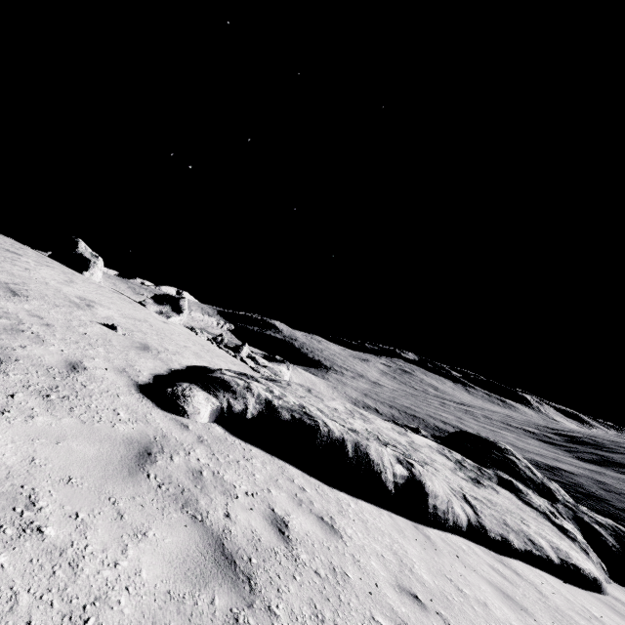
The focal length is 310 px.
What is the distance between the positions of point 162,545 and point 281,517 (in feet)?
6.21

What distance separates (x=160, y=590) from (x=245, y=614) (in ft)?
2.44

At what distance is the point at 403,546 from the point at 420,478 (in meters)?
2.50

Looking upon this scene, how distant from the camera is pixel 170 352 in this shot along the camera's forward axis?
1037 centimetres

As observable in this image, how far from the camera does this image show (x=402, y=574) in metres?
4.54

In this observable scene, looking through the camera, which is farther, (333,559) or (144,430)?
(144,430)

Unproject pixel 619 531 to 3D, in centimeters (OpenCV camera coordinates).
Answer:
(1467, 1047, 1492)

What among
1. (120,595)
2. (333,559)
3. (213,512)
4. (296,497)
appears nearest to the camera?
(120,595)

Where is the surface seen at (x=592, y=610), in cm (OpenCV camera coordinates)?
(669, 713, 747)

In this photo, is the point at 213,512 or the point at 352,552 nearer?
the point at 213,512

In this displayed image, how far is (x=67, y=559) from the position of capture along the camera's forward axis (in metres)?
2.25

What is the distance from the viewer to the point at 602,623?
6977 millimetres

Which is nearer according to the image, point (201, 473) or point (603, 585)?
point (201, 473)

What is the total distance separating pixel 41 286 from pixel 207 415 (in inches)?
286

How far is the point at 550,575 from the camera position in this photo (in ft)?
27.9

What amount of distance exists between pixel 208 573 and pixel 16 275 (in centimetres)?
1007

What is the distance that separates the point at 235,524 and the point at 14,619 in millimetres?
2134

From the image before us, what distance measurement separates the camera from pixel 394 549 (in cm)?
516

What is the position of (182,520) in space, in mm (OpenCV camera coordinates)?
(-1343, 2148, 3219)

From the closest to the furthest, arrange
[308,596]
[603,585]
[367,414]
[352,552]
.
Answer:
[308,596] → [352,552] → [603,585] → [367,414]

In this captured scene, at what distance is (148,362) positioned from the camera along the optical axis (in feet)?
25.3

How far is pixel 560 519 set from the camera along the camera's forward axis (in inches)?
537

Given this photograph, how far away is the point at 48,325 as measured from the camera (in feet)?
21.0
